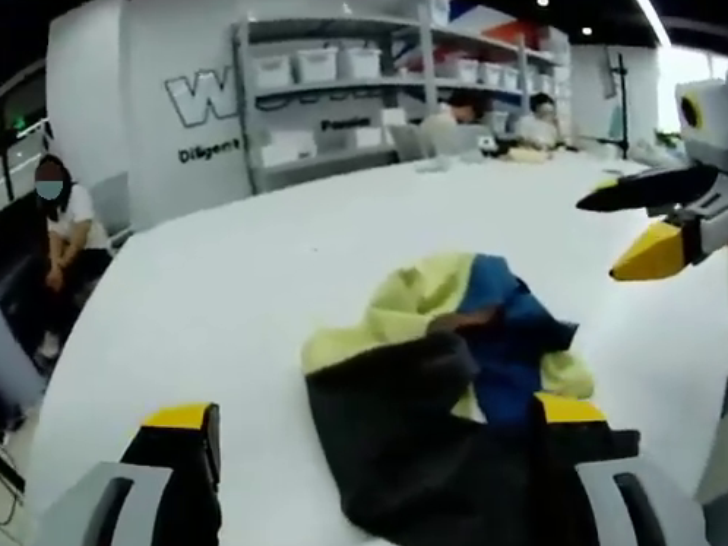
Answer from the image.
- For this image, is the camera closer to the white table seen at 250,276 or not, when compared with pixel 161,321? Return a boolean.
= False
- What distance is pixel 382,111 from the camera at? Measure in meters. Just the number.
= 2.28
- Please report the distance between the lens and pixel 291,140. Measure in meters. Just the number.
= 2.02
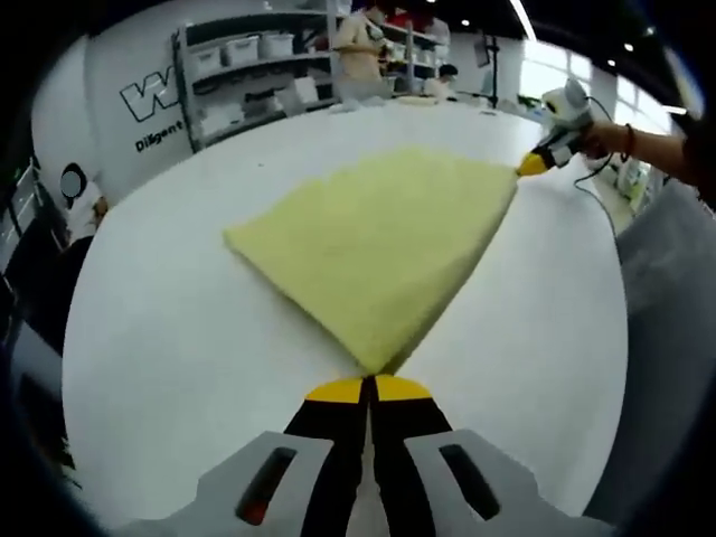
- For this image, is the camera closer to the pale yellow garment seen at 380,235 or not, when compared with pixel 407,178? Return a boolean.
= True
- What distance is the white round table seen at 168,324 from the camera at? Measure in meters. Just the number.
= 0.15
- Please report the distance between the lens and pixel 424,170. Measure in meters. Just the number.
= 0.31
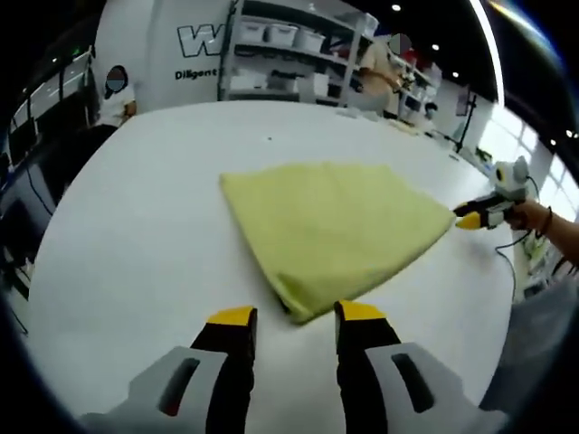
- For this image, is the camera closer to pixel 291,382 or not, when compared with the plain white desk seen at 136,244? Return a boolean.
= True
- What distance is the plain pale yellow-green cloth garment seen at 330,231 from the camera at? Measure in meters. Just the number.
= 0.21
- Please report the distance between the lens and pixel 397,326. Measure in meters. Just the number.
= 0.13
